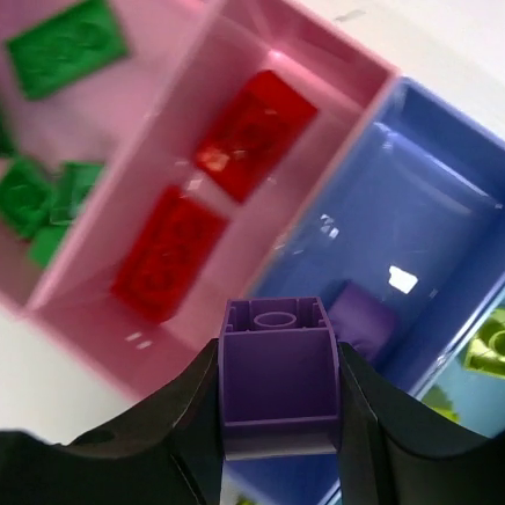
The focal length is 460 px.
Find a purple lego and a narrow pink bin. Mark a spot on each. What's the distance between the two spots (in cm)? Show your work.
Purple lego: pixel (278, 364), depth ≈ 11.9 cm
Narrow pink bin: pixel (253, 35), depth ≈ 20.5 cm
Difference across the image ≈ 13.4 cm
Depth difference = 20.5 - 11.9 = 8.6 cm
Total distance = sqrt(difference across the image^2 + depth difference^2) = sqrt(13.4^2 + 8.6^2) = 15.9 cm
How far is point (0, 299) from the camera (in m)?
0.194
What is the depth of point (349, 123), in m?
0.231
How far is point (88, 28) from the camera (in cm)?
23.7
